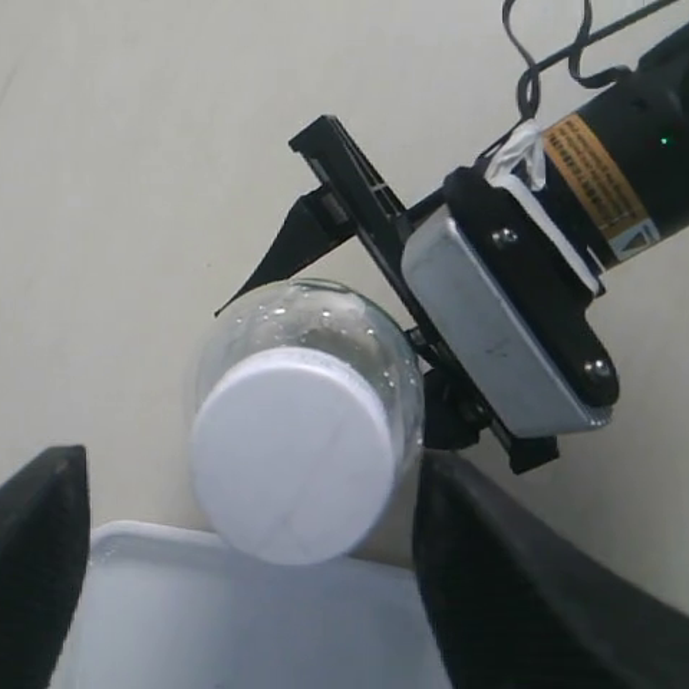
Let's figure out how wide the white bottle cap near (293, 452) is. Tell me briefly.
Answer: Around 4.0 cm, I'd say.
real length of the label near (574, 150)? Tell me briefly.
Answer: I make the label near (574, 150) about 5.5 cm.
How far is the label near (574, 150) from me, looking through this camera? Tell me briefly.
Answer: Somewhere near 25.2 cm.
